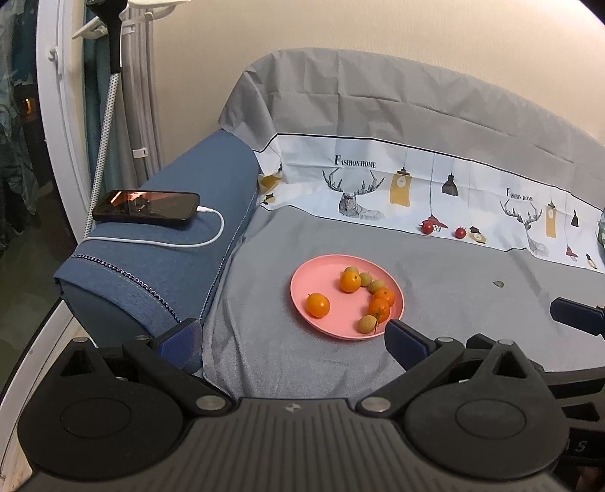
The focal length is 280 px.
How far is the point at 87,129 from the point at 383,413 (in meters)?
1.039

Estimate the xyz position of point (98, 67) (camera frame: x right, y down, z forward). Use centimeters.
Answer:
(-60.1, -56.6, 55.8)

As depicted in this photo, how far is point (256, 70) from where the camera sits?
68.0 cm

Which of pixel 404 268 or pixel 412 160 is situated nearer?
pixel 404 268

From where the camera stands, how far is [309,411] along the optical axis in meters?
0.058

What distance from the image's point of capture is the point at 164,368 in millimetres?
73

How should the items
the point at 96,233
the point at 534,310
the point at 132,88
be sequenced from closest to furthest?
the point at 96,233 < the point at 534,310 < the point at 132,88

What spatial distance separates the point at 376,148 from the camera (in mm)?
747

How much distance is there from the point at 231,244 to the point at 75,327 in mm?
895

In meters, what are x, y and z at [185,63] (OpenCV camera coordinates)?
(-0.412, -0.710, 0.817)

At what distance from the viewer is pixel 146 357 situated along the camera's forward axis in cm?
7.8

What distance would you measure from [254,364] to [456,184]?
0.782m

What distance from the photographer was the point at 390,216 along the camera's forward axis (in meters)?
0.730

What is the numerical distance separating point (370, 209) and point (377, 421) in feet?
2.416

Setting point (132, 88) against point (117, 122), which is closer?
point (132, 88)

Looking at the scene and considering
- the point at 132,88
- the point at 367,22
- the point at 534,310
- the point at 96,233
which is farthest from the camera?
the point at 367,22

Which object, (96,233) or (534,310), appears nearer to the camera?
(96,233)

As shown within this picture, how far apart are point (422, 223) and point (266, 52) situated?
0.755m

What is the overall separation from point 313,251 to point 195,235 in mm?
279

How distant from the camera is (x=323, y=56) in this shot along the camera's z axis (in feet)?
2.188

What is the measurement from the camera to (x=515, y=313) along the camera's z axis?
18.07 inches

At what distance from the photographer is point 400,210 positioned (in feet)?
2.458

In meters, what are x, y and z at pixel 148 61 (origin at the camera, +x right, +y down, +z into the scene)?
(-0.548, -0.715, 0.765)
